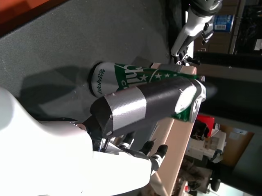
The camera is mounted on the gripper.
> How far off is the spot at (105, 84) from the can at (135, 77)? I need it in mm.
40 mm
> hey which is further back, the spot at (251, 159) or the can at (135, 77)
the spot at (251, 159)
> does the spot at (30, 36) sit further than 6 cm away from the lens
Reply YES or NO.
YES
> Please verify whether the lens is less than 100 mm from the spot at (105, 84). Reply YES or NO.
NO
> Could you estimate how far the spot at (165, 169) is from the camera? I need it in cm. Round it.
38 cm
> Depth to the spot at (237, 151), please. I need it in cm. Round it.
358 cm
